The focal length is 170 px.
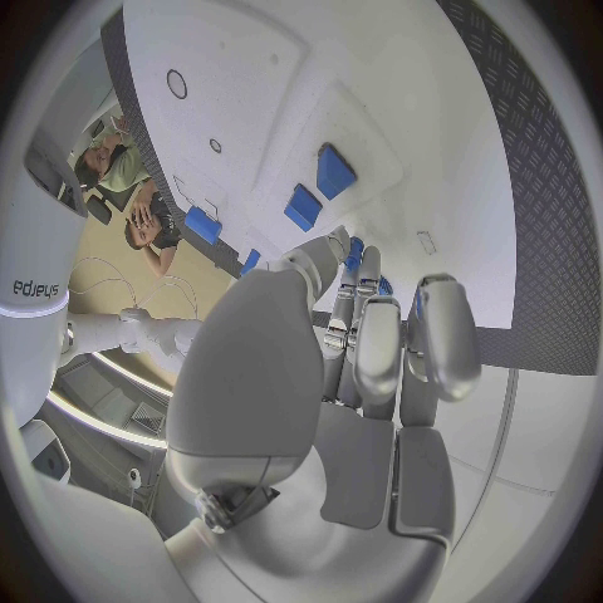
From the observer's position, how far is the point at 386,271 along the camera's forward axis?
0.497ft

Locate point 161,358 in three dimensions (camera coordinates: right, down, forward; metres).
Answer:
(-0.357, 0.112, 0.329)

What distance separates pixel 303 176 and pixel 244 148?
0.049 meters

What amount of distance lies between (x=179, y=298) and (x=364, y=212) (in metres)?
2.406

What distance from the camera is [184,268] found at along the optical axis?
194.5 cm

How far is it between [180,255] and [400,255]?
8.222 ft

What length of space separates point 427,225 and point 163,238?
1550 mm

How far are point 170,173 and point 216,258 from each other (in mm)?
354

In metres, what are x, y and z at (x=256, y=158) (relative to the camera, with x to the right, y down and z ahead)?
(-0.035, -0.083, 0.105)

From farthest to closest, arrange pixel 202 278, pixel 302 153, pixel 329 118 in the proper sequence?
pixel 202 278 > pixel 302 153 > pixel 329 118

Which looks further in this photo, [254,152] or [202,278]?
[202,278]

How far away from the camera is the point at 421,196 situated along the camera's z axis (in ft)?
0.253

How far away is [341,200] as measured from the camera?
4.06 inches

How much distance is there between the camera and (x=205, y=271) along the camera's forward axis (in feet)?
6.730

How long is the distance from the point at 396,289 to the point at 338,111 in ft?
0.474

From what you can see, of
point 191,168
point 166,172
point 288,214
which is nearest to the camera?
point 288,214

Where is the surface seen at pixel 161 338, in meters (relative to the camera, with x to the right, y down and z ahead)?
(-0.352, 0.071, 0.330)

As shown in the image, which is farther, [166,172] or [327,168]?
[166,172]

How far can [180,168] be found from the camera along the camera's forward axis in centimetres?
14.4

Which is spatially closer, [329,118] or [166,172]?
[329,118]

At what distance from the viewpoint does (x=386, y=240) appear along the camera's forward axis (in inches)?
4.76

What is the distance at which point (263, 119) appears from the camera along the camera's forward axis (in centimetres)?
7.7

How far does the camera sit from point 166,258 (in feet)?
3.719
